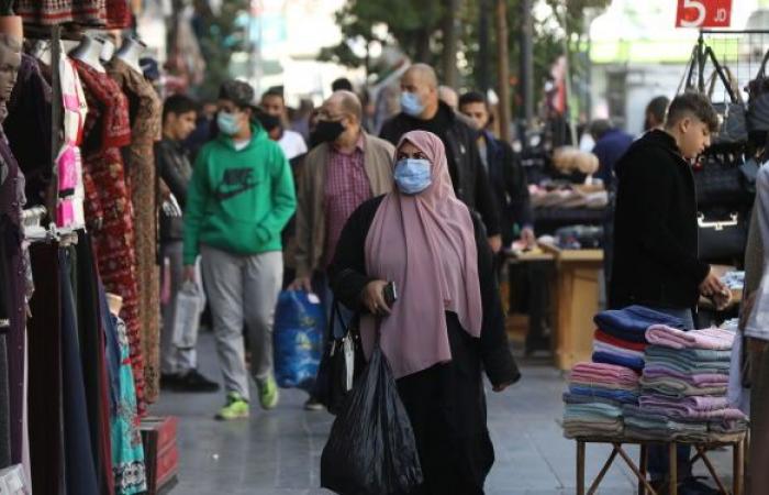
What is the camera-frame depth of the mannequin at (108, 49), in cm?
1503.1
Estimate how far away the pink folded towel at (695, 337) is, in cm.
1320.1
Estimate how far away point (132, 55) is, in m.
16.069
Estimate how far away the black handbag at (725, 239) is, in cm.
1749.7
